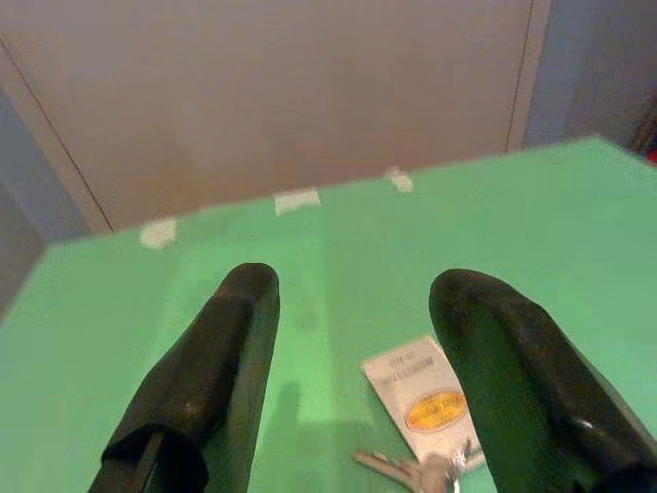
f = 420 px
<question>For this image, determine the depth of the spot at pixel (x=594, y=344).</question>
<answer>278 millimeters</answer>
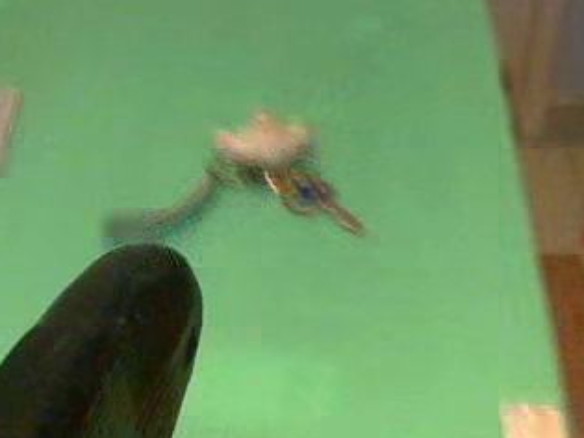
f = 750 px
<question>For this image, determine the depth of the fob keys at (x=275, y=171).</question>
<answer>401 millimeters</answer>
